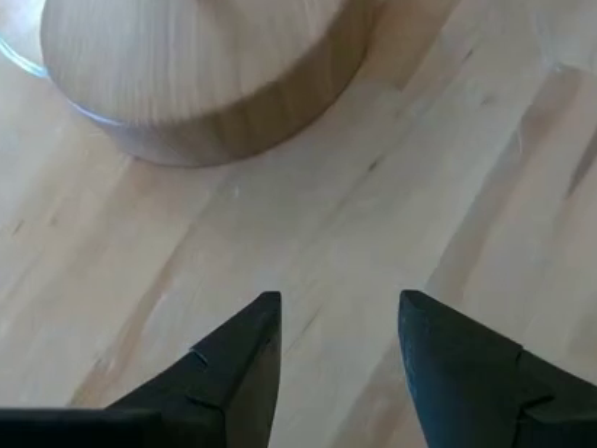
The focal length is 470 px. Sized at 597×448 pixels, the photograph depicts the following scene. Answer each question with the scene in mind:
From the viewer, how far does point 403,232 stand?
16.2 cm

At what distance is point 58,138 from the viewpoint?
8.49 inches

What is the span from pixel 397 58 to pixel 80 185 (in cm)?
14.2

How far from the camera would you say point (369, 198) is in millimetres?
169

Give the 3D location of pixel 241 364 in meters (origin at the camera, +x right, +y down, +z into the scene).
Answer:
(-0.008, 0.020, 0.068)

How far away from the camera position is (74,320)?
18.1 centimetres

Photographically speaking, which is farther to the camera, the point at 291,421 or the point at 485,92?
the point at 485,92

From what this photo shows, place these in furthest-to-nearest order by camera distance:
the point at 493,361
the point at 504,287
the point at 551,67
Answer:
the point at 551,67 → the point at 504,287 → the point at 493,361

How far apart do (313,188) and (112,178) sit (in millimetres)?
88

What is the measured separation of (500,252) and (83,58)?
168 mm

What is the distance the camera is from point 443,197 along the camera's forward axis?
163mm

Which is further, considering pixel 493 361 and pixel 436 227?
pixel 436 227

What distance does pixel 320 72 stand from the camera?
170 millimetres

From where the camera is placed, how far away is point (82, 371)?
17.3 cm

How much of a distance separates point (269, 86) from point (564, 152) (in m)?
0.10

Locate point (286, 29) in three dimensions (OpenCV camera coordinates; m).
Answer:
(-0.004, -0.067, 0.163)

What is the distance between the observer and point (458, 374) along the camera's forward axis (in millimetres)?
75

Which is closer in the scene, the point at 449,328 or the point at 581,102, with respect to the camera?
the point at 449,328

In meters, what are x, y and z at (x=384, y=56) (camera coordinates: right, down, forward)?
(0.034, -0.067, 0.189)

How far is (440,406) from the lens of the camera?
8.1 cm

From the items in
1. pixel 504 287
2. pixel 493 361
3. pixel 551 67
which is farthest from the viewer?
pixel 551 67

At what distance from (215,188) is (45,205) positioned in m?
0.08

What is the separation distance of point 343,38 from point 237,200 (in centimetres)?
7.1
